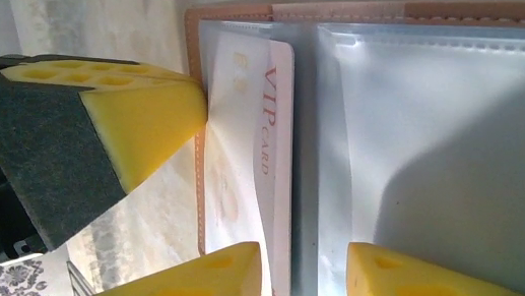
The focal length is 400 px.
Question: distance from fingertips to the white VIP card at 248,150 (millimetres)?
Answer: 46

